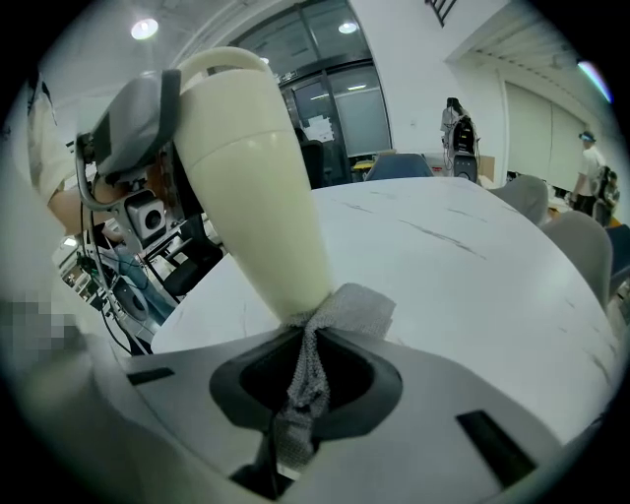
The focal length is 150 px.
i need the depth for the spot at 359,158
Give it in meters. Roughly is fine.
Answer:
2.6 meters
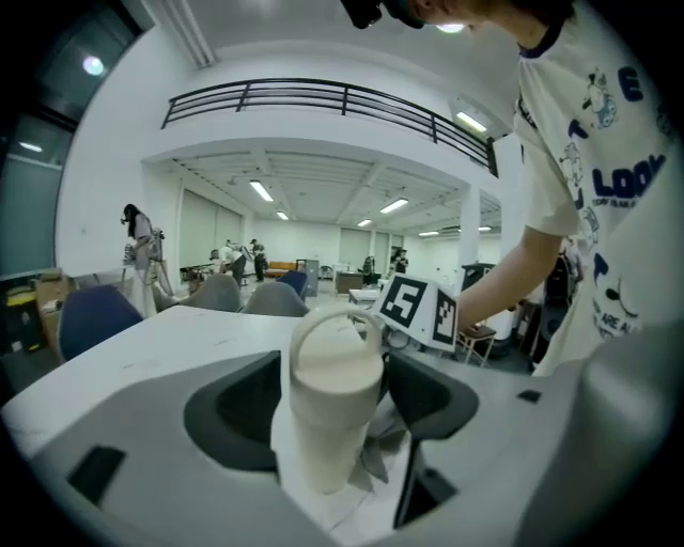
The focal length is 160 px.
i need the depth for the spot at 400,232
Give it in meters. Roughly is fine.
Answer:
5.1 meters
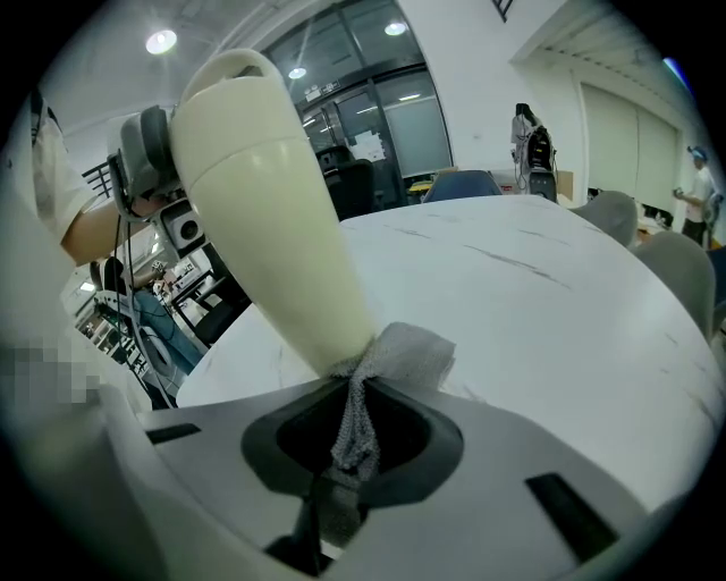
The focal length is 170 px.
i need the depth for the spot at 455,150
Give it in meters. Roughly is fine.
Answer:
1.8 meters
